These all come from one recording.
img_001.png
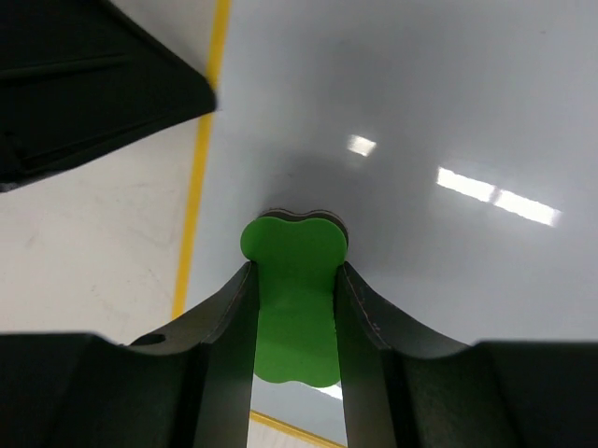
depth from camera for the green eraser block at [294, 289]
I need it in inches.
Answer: 5.9 inches
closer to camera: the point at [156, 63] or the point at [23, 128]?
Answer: the point at [23, 128]
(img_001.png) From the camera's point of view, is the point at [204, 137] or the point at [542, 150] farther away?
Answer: the point at [204, 137]
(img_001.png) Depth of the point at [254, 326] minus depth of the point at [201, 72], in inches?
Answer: -1.2 inches
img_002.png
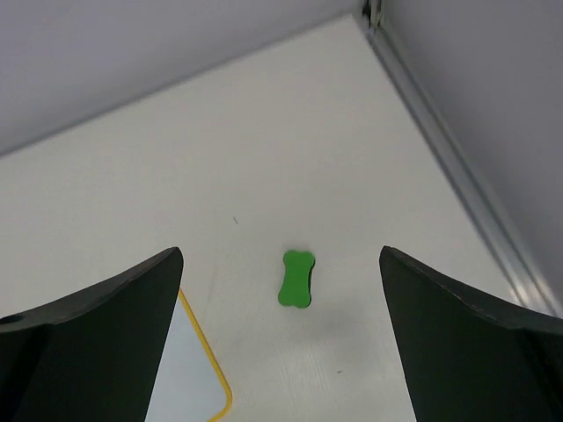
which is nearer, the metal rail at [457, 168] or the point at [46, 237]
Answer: the metal rail at [457, 168]
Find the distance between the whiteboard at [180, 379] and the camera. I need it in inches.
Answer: 17.4 inches
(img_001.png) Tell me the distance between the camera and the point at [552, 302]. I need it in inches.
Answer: 5.7 inches
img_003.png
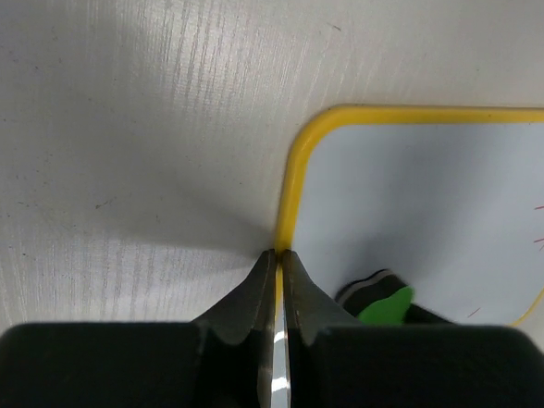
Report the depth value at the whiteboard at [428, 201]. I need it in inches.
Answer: 6.7 inches
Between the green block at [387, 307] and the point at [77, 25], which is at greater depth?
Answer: the green block at [387, 307]
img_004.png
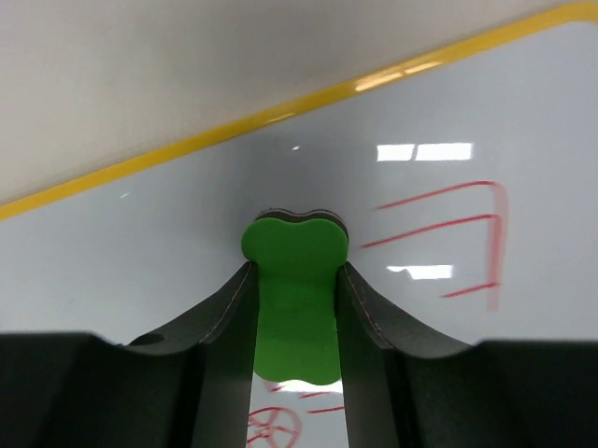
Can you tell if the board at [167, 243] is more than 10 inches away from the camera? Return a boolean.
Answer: false
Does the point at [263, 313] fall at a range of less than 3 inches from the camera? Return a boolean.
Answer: false
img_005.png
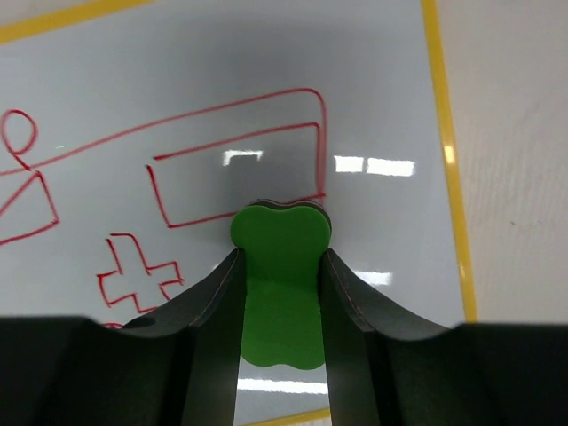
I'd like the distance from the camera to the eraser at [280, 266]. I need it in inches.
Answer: 5.8 inches
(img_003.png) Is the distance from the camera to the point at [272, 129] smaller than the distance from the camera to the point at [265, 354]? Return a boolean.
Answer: false
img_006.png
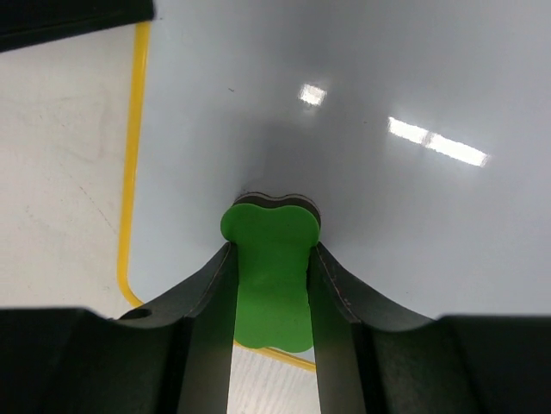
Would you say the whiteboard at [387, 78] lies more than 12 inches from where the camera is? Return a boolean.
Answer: false
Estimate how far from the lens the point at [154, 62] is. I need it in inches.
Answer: 5.6 inches
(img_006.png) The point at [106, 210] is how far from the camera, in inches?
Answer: 6.8 inches
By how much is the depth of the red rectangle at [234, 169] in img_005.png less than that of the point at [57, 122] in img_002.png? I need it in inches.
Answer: 18.3 inches
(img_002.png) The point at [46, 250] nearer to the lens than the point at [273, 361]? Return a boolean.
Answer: false
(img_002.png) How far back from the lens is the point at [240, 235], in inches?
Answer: 19.4 inches
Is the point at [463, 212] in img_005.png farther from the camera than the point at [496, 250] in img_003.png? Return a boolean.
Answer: false
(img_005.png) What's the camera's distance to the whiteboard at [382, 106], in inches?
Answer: 6.0 inches
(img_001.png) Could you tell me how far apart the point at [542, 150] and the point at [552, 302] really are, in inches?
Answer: 2.4 inches
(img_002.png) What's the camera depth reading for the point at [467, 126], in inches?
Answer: 18.5 inches
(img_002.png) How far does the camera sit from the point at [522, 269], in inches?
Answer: 16.7 inches
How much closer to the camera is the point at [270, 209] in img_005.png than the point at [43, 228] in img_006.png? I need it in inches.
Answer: 1.6 inches
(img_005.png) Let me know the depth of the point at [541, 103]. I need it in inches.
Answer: 6.0 inches
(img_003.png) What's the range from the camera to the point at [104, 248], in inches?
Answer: 4.5 inches
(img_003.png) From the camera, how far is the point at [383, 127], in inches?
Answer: 5.3 inches
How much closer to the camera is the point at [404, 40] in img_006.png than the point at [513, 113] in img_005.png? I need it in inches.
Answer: 1.1 inches
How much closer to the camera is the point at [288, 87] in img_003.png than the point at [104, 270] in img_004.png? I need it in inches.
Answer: 2.4 inches
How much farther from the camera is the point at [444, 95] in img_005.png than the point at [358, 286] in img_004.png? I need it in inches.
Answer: 1.4 inches
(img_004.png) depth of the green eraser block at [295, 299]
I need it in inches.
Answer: 5.8 inches
